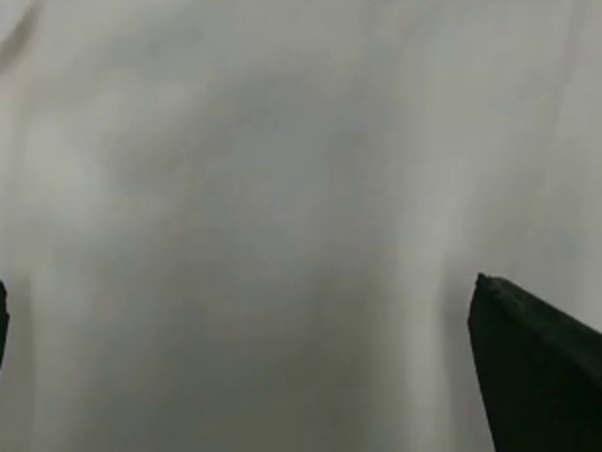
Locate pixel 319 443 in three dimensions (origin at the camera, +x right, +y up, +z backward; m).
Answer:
(0.004, -0.055, -0.203)

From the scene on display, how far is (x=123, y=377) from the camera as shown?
0.645 ft

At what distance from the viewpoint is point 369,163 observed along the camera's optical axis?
7.49 inches

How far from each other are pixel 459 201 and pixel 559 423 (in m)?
0.093

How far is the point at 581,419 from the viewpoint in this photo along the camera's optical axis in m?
0.100

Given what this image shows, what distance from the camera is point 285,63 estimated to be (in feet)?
0.607

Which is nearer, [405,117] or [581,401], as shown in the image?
[581,401]

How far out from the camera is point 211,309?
0.195 metres

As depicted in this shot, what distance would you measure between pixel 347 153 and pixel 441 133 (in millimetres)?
23

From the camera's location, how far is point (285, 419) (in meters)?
0.202

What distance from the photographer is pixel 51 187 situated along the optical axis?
186 mm

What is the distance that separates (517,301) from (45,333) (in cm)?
11.9

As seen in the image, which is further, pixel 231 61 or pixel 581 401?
pixel 231 61

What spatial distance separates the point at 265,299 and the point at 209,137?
4.2 centimetres

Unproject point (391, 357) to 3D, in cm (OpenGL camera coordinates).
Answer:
(2.2, -3.3, -19.9)

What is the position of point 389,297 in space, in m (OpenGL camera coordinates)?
(0.022, -0.018, -0.197)

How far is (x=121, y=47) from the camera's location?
0.183 meters

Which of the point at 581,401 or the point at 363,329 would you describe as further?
the point at 363,329

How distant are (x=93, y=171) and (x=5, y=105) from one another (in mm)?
26

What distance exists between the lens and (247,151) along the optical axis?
187mm
